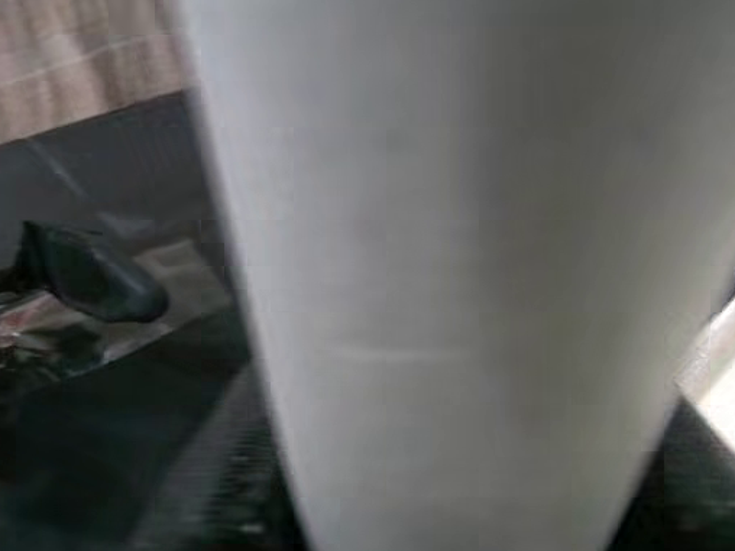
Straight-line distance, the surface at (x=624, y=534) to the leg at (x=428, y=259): 38 mm.
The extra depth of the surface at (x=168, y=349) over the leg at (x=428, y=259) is 252 mm.
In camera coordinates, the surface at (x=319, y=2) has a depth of 44 mm.
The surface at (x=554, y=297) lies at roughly 52 mm from the camera.
